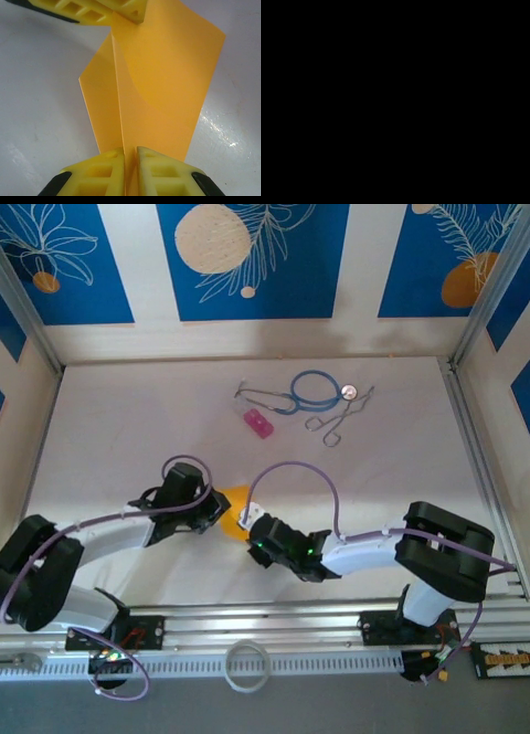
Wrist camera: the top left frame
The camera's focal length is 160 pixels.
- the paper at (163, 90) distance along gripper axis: 4.7 cm
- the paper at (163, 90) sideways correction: Right 2.5 cm
